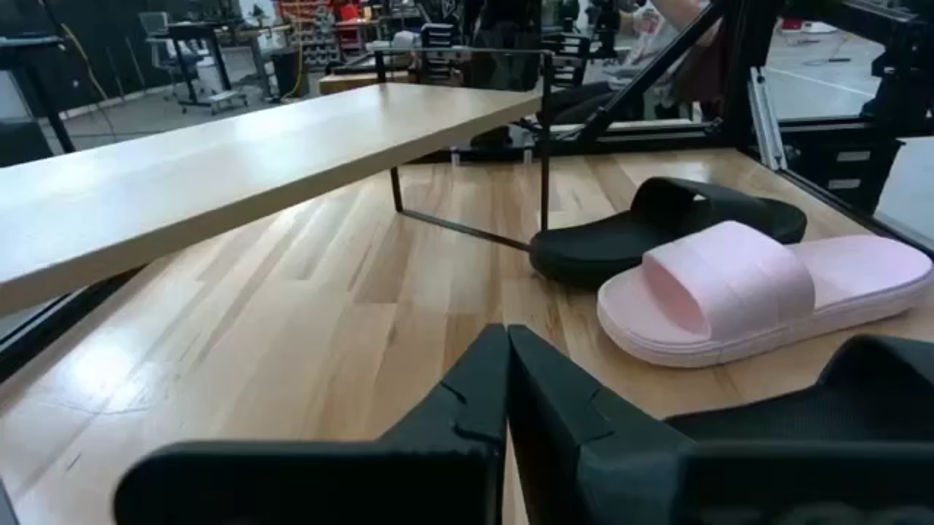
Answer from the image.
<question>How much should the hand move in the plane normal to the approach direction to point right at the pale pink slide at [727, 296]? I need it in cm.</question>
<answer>Right: 15.2 cm; down: 6.4 cm</answer>
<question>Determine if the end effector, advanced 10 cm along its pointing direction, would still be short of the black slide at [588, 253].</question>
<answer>Yes</answer>
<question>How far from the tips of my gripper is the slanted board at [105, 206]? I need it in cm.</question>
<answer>21.6 cm</answer>
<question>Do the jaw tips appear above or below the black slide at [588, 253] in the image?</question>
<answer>Below</answer>
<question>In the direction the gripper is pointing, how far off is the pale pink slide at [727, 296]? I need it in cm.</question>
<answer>17.7 cm</answer>
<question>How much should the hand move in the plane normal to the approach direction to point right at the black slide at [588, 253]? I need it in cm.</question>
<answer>Right: 8.6 cm; down: 6.7 cm</answer>
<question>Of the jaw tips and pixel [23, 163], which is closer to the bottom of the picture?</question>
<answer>The jaw tips</answer>
